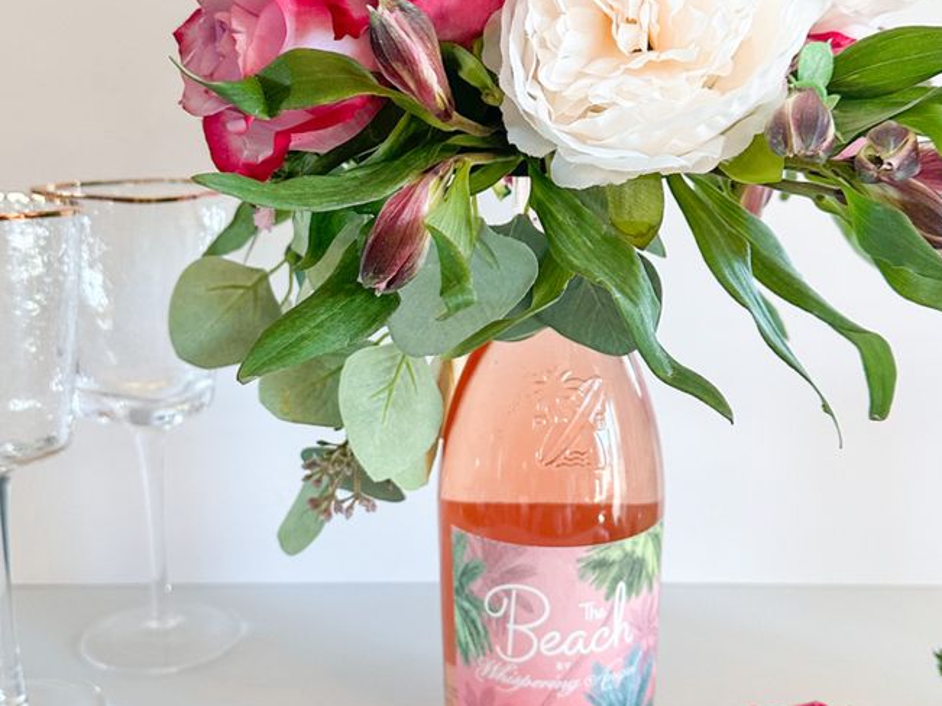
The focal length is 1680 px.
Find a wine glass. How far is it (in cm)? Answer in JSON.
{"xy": [146, 389], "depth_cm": 82.4}
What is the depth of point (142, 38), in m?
0.888
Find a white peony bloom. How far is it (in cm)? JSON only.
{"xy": [654, 5], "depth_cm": 53.1}
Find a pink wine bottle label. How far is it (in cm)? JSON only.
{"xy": [556, 644], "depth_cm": 67.4}
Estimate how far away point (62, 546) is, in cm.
95.5
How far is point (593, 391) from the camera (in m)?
0.721
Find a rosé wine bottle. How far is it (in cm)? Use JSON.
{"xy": [549, 576], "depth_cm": 66.9}
